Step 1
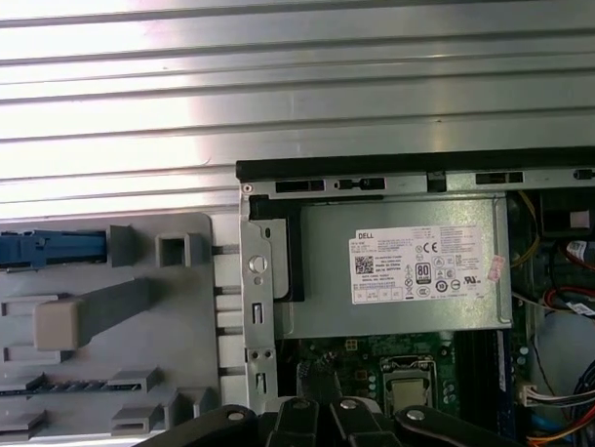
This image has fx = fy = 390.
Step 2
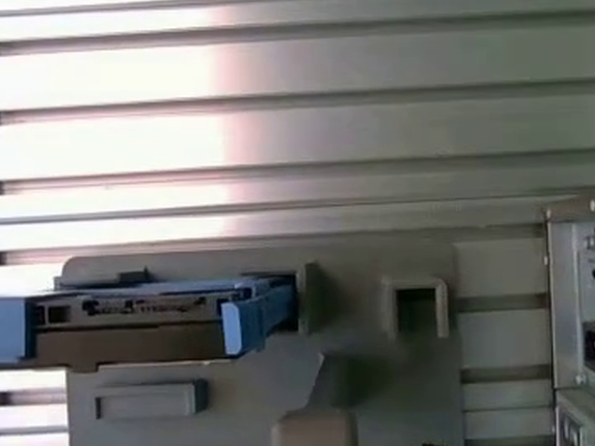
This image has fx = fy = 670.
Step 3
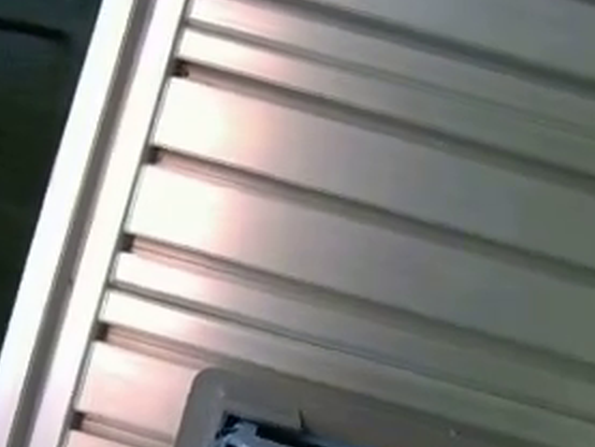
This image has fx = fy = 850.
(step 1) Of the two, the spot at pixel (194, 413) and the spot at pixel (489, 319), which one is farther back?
the spot at pixel (194, 413)
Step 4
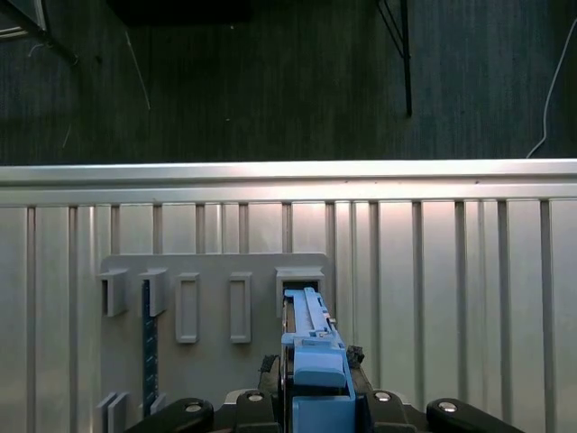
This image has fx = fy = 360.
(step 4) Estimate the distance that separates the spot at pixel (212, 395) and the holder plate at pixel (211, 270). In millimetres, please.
111 millimeters
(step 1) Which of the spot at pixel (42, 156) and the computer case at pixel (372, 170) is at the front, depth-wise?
the computer case at pixel (372, 170)
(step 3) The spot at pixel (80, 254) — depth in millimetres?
375 millimeters
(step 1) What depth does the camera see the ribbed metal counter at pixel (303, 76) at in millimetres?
384 millimeters
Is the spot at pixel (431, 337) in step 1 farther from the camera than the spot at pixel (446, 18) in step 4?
no
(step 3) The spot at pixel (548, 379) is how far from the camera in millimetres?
364 millimeters
